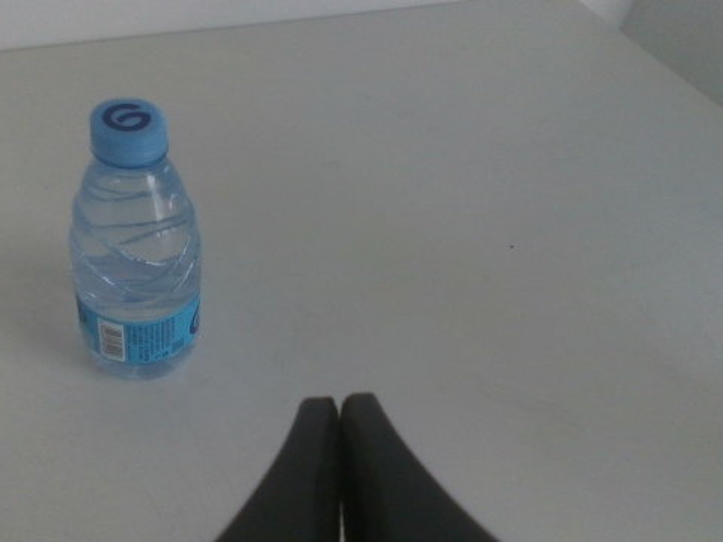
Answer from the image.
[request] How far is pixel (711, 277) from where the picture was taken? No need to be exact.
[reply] 54 centimeters
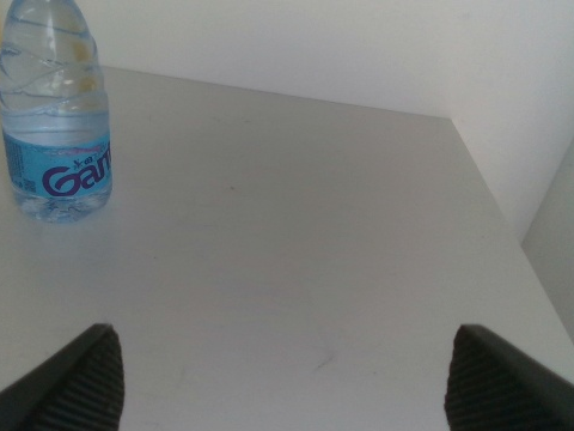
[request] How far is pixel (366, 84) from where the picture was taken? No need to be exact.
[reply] 63 centimeters
